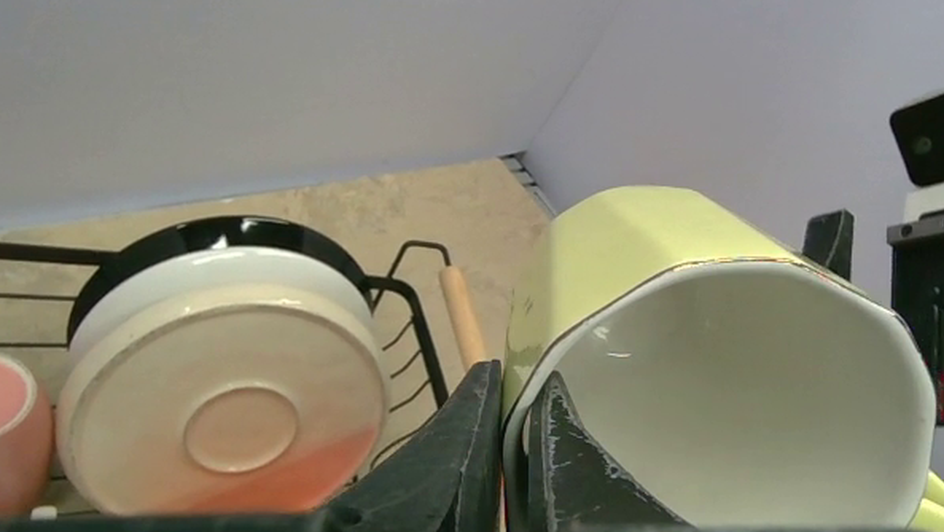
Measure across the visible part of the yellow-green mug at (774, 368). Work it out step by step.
Actual span ≈ 7.8 cm
Endpoints: (505, 374), (923, 365)
Span in pixels = √((923 − 505)² + (374 − 365)²) = 418 px
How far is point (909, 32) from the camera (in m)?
0.706
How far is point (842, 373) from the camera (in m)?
0.141
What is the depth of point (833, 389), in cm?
14.5
